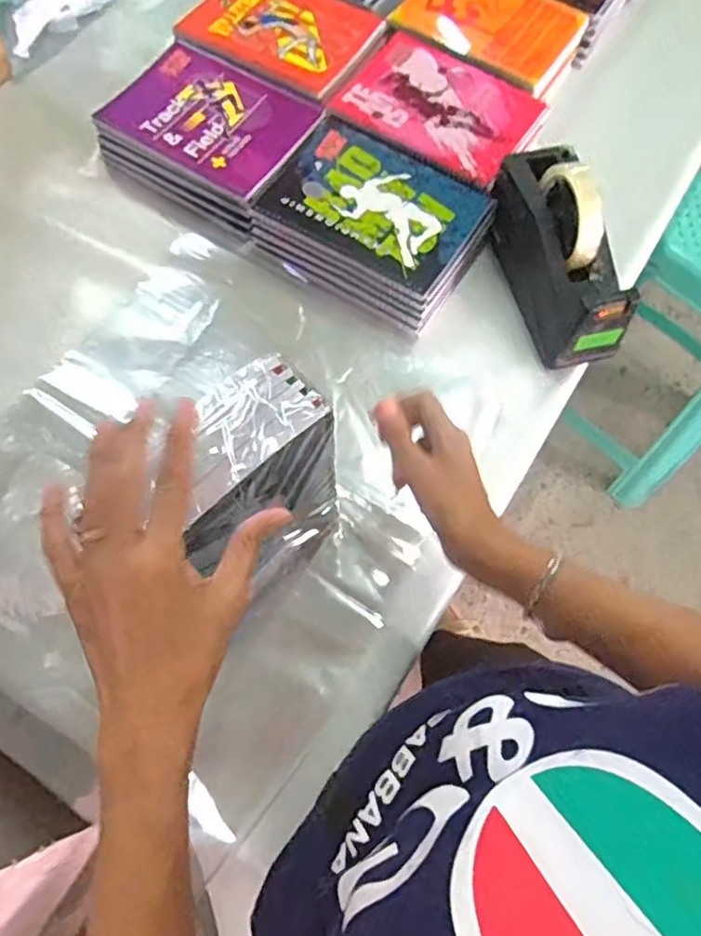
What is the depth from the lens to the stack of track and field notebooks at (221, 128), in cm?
68.5
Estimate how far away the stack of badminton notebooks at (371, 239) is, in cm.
66.2
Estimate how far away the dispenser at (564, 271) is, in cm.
62.4
